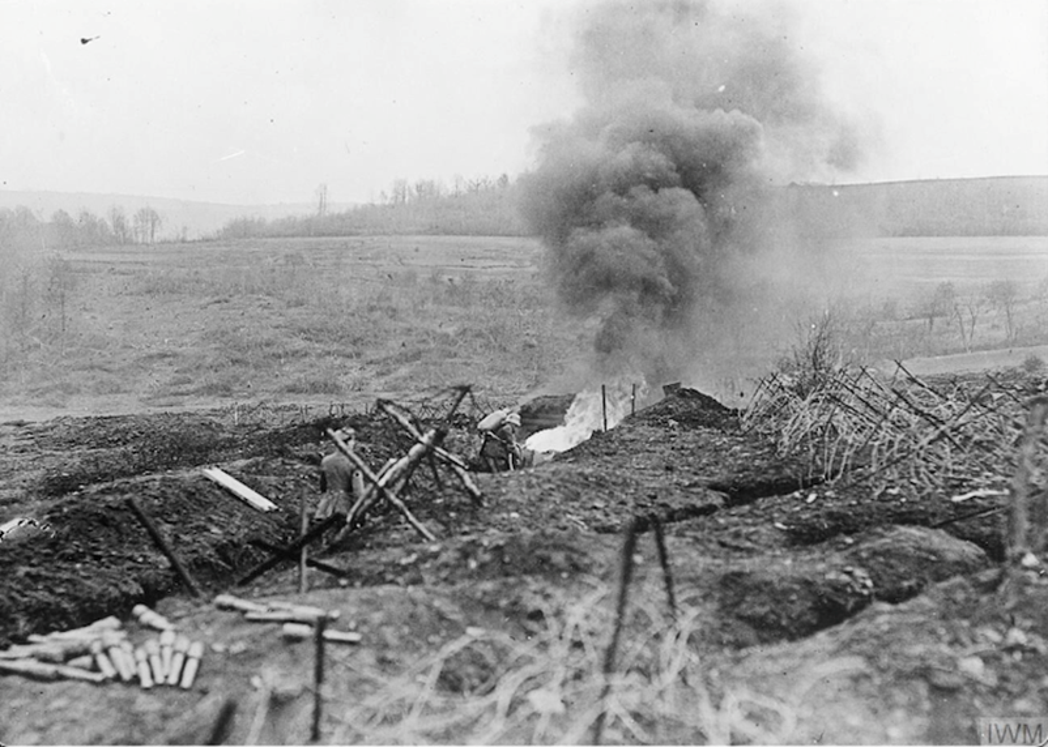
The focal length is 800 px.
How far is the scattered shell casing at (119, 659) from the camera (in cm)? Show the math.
Edge pixels: (109, 631), (132, 679)
Real size ≈ 32.5 cm
Size in the image = √((132 − 109)² + (679 − 631)²) = 53 px
Distance = focal length × real size ÷ size in the image = 800 × 32.5 ÷ 53 = 490.6 cm
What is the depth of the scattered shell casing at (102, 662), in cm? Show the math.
Edge pixels: (93, 643), (112, 679)
Real size ≈ 24.6 cm
Size in the image = √((112 − 93)² + (679 − 643)²) = 41 px
Distance = focal length × real size ÷ size in the image = 800 × 24.6 ÷ 41 = 480.0 cm
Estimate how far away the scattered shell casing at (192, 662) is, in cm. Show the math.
Edge pixels: (198, 640), (184, 689)
Real size ≈ 29.7 cm
Size in the image = √((198 − 184)² + (689 − 640)²) = 51 px
Distance = focal length × real size ÷ size in the image = 800 × 29.7 ÷ 51 = 465.9 cm
